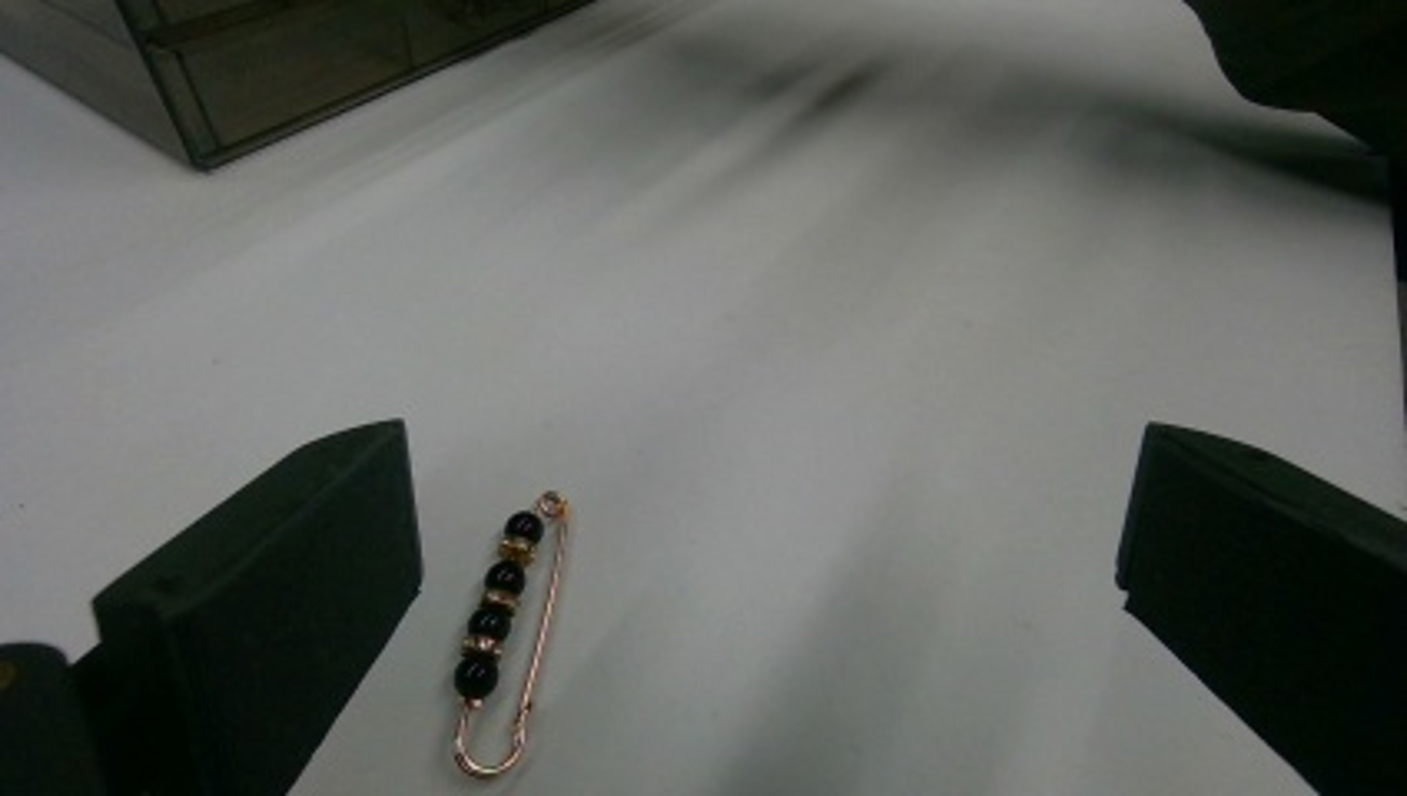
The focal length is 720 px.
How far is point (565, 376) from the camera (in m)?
0.18
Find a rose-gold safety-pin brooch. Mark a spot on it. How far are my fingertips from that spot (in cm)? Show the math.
Where the fingertips would meet: at (765, 446), depth: about 11.4 cm
Rose-gold safety-pin brooch: at (506, 582), depth: about 13.6 cm
Forward = object depth - fingertip depth = 13.6 - 11.4 = 2.2 cm
Right of the fingertips: about -4.7 cm
Down from the fingertips: about 2.7 cm
Distance = sqrt(forward^2 + right^2 + down^2) = sqrt(2.2^2 + (-4.7)^2 + 2.7^2) = 5.8 cm
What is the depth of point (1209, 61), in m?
0.36
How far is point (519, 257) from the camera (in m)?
0.20
